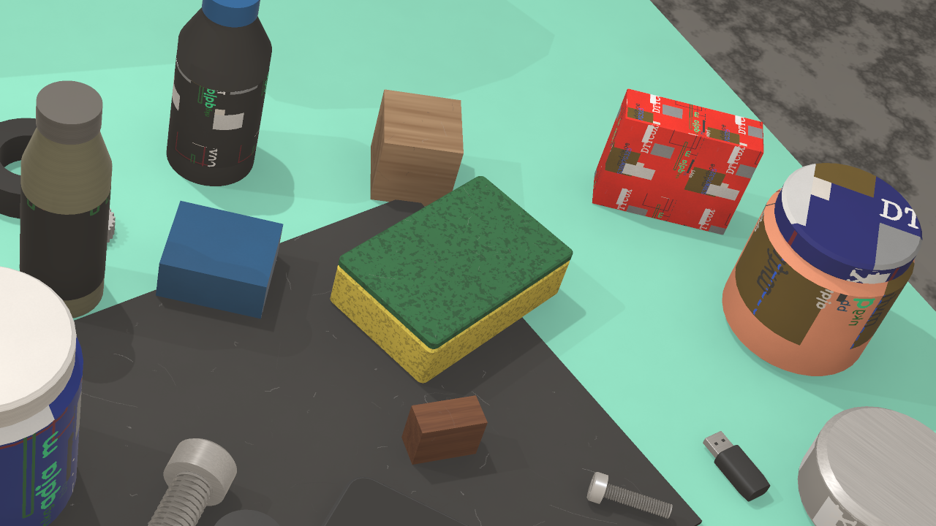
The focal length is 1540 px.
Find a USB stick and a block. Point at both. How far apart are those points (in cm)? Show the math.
USB stick: pixel (736, 467), depth ≈ 81.2 cm
Block: pixel (444, 429), depth ≈ 76.2 cm
Difference across the image ≈ 15.6 cm
Depth difference = 81.2 - 76.2 = 5.0 cm
Distance = √(difference across the image² + depth difference²) = √(15.6² + 5.0²) = 16.4 cm
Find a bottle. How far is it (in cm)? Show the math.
Position in the image: (66, 196)
Opposite edges: (20, 196), (109, 201)
Span in the image = √((109 - 20)² + (201 - 196)²) = 89 px
Real span ≈ 4.2 cm
Depth = focal length × real span / span in the image = 1540 × 4.2 / 89 = 72.7 cm
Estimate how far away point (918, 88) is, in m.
2.59
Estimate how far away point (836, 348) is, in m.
0.86
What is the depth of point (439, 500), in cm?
76.6
